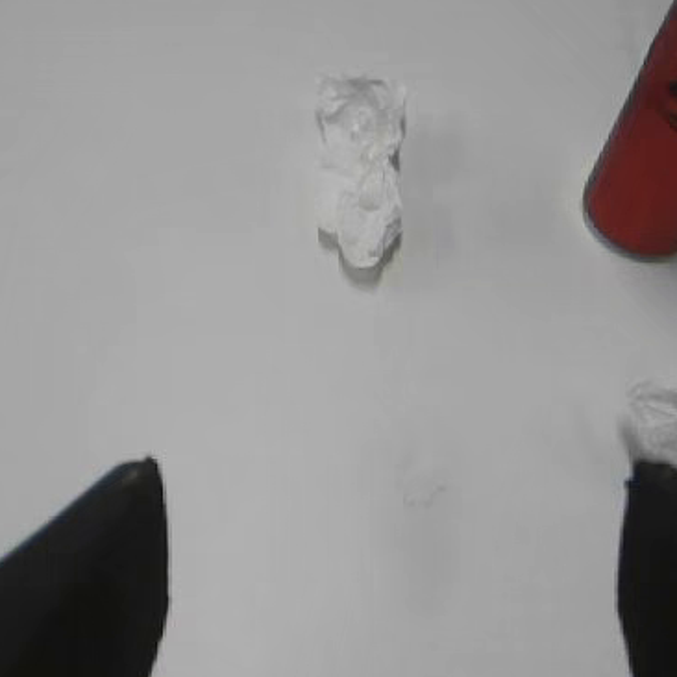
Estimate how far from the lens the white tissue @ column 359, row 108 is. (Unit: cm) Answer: 41.8
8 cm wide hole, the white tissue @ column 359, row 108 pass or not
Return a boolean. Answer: True
